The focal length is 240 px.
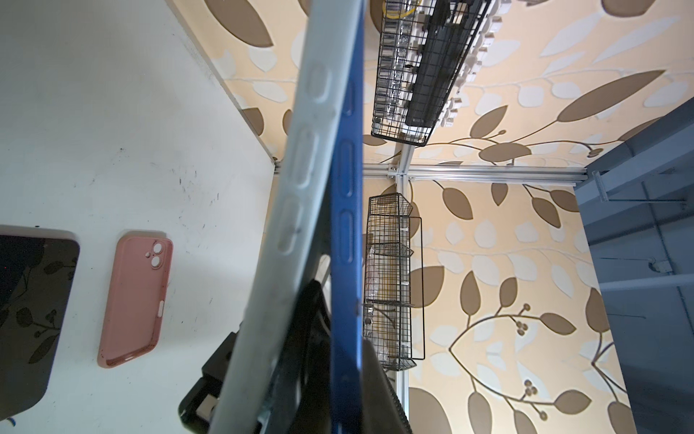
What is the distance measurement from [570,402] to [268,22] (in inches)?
39.10

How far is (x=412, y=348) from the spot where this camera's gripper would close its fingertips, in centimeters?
62.1

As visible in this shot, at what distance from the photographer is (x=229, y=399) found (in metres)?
0.064

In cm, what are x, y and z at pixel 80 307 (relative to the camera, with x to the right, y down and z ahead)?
(-29.1, 9.3, 26.5)

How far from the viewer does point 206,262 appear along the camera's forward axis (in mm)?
467

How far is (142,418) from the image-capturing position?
345 millimetres

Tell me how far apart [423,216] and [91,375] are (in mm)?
729

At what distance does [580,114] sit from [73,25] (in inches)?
33.79

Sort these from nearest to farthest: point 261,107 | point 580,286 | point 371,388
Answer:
point 371,388, point 261,107, point 580,286

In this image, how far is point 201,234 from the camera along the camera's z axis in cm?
45.0

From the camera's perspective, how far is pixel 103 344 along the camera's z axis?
11.34 inches

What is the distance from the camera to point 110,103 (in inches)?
11.35

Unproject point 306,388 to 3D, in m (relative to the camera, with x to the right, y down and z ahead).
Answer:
(-0.011, 0.046, 0.069)

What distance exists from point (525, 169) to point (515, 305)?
0.380 m

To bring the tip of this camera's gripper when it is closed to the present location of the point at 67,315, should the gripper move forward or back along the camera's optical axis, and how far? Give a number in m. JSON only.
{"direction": "forward", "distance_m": 0.159}

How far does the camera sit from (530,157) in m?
0.695

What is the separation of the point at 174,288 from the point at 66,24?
0.328m

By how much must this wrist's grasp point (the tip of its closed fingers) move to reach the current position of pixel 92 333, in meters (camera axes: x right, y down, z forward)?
(-0.292, 0.075, 0.183)

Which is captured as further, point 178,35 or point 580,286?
point 580,286

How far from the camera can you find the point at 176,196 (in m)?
0.390

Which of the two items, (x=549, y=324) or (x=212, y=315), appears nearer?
(x=212, y=315)

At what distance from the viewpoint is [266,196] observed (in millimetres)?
722

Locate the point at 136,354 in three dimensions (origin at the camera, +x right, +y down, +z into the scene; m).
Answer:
(-0.283, 0.175, 0.327)

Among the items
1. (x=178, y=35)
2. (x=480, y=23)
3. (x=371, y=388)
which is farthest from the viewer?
(x=178, y=35)

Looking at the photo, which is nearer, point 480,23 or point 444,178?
point 480,23

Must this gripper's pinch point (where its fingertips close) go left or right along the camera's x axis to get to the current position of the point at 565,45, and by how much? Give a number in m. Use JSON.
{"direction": "right", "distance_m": 0.371}

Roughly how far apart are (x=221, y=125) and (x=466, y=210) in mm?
689
